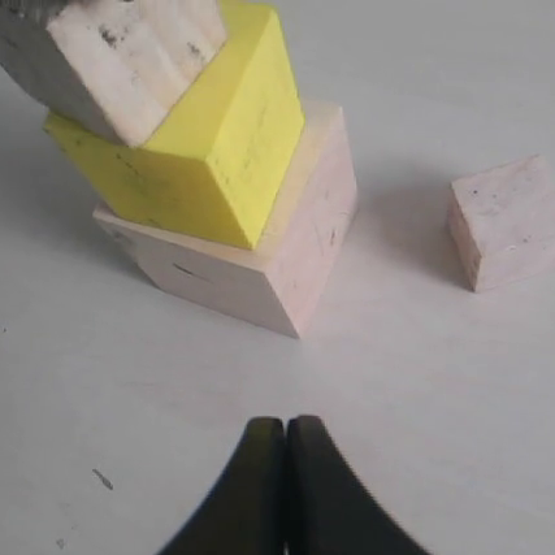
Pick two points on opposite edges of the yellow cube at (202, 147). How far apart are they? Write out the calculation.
Real size ≈ 8.2 cm
Endpoints: (111, 206), (296, 88)
Apparent size = √((296 - 111)² + (206 - 88)²) = 219 px
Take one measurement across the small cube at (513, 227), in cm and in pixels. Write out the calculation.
Real size ≈ 5.1 cm
Endpoints: (494, 168), (529, 276)
Apparent size = √((529 - 494)² + (276 - 168)²) = 114 px
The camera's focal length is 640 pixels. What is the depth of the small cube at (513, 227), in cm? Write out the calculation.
Depth = focal length · real size / apparent size = 640 · 5.1 / 114 = 28.6 cm
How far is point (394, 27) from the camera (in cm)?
37.2
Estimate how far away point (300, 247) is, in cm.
26.5
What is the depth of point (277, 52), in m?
0.209
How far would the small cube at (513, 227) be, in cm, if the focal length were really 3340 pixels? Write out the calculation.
Depth = focal length · real size / apparent size = 3340 · 5.1 / 114 = 149.4 cm
